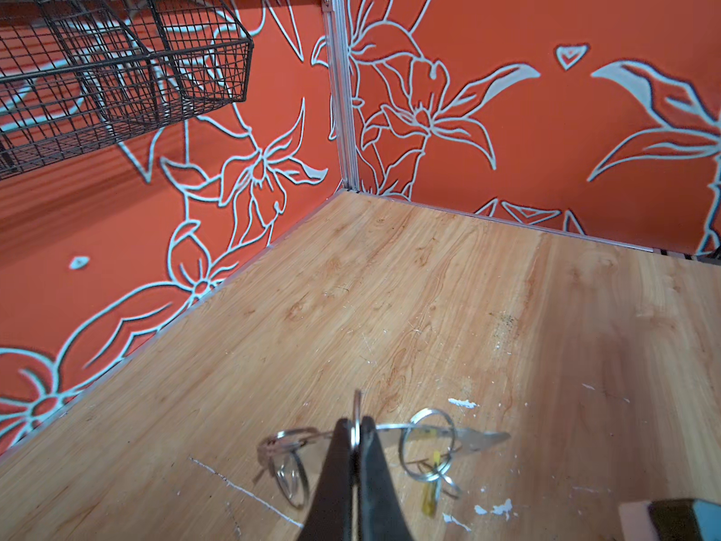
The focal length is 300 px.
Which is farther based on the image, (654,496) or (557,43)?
(557,43)

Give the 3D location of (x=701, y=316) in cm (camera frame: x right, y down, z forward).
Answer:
(43.6, 5.5, 39.8)

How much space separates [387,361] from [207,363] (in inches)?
9.57

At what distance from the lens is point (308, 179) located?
0.70 metres

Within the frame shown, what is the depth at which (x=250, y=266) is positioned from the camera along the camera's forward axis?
56.4cm

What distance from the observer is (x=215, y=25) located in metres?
0.43

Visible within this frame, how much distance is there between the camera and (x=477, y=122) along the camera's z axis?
60.3 centimetres

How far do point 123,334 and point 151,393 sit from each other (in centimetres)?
11.8

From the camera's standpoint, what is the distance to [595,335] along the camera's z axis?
0.39 meters

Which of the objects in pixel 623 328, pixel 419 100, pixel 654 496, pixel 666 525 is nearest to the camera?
pixel 666 525

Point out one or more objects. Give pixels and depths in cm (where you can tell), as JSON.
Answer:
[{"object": "flat dark grey metal keyring", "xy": [357, 410]}, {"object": "yellow plastic tag", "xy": [431, 498], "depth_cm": 28.1}]

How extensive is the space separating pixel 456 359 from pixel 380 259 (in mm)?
219

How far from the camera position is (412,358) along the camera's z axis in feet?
1.28

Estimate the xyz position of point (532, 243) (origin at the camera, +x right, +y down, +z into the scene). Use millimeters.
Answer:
(303, -45, 539)

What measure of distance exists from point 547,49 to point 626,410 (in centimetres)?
50.3

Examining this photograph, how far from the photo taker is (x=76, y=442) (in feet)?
1.13

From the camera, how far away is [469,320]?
1.401 feet

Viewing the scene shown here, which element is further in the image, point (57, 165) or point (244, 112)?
point (244, 112)
